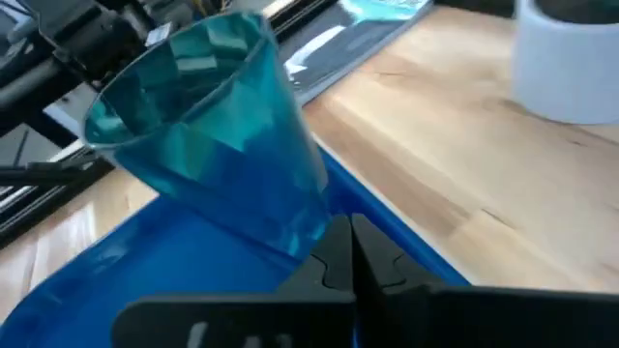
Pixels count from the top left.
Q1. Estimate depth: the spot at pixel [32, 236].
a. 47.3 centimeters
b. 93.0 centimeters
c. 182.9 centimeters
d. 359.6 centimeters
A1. a

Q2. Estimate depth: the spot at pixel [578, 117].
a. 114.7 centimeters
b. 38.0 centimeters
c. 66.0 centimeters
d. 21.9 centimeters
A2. d

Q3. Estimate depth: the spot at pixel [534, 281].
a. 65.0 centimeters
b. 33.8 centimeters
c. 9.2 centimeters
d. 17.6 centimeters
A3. d

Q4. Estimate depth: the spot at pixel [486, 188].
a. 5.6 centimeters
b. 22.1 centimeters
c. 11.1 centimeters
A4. b

